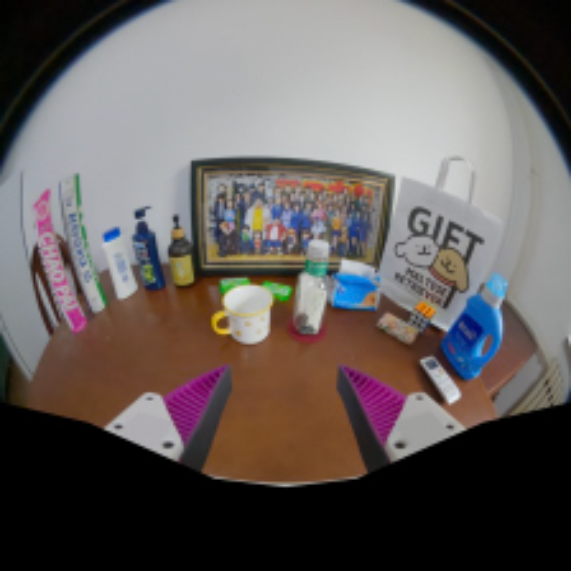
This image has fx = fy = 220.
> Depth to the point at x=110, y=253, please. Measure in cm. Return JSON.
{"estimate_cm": 44.1}
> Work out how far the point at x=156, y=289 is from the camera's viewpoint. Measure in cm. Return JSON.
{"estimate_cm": 56.6}
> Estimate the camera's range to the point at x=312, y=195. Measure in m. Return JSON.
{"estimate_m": 0.599}
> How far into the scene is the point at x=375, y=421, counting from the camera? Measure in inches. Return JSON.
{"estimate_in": 3.1}
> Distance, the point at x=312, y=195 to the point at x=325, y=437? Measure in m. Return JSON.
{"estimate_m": 0.587}
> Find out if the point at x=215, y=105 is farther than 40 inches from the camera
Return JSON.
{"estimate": false}
